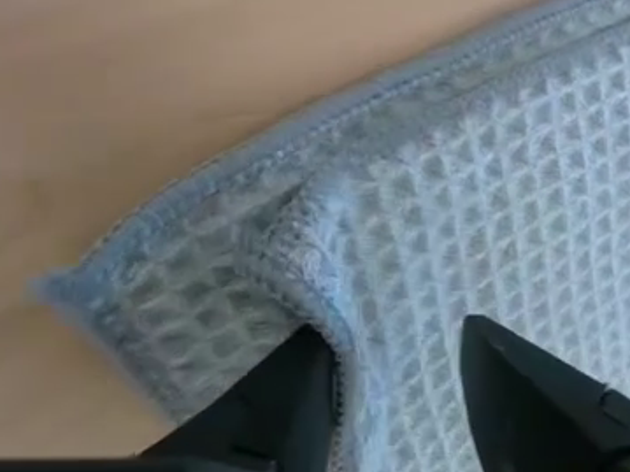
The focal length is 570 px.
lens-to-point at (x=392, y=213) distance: 10.8 cm.
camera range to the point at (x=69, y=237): 9.0 cm.
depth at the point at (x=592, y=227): 13.4 cm.
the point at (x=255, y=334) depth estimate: 10.3 cm.
